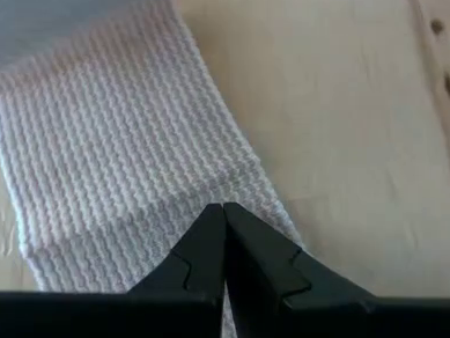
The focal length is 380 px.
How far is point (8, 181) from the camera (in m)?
0.121
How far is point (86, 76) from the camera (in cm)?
12.9
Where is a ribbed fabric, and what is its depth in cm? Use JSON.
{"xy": [126, 151], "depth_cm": 11.9}
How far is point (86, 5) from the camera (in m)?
0.126
